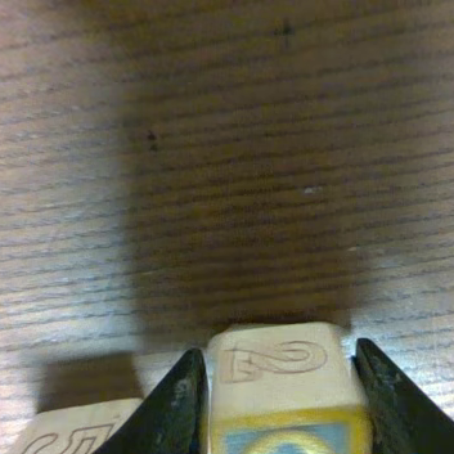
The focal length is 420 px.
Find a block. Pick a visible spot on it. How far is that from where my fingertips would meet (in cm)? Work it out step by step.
Where the fingertips would meet: pixel (269, 383), depth ≈ 9.5 cm
Block: pixel (287, 410), depth ≈ 7.5 cm
Forward = object depth - fingertip depth = 7.5 - 9.5 = -2.0 cm
Right of the fingertips ≈ 0.3 cm
Down from the fingertips ≈ -0.2 cm
Straight-line distance = √(forward² + right² + down²) = √((-2.0)² + 0.3² + (-0.2)²) = 2.0 cm
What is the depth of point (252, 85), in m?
0.09
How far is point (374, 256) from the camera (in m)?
0.10
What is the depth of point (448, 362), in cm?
11.0
